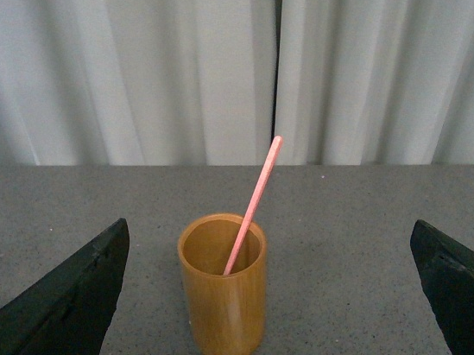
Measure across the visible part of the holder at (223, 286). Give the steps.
Real span ≈ 7.4 cm
Edge pixels: (183, 284), (265, 284)
Span in pixels = 265 - 183 = 82 px
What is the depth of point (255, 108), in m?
0.599
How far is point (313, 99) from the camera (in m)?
0.617
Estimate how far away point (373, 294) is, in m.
0.406
